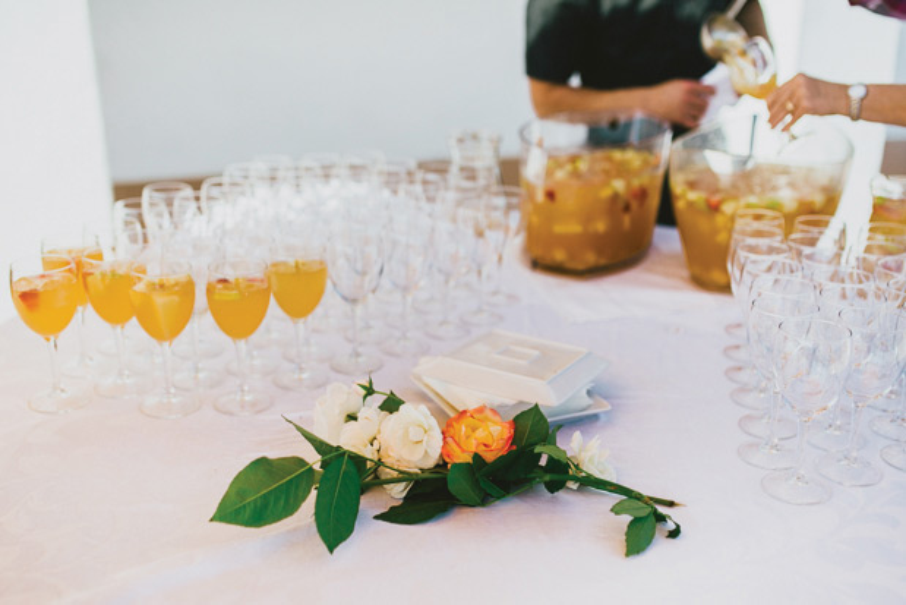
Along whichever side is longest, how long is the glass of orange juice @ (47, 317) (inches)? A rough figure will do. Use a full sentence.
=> From one end to the other, the glass of orange juice @ (47, 317) is roughly 6 in.
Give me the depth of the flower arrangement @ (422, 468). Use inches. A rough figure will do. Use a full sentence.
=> Along the camera's viewing axis, the flower arrangement @ (422, 468) is 44 in out.
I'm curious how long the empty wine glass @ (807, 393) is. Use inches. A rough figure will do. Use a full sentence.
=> At full length, the empty wine glass @ (807, 393) measures close to 7 in.
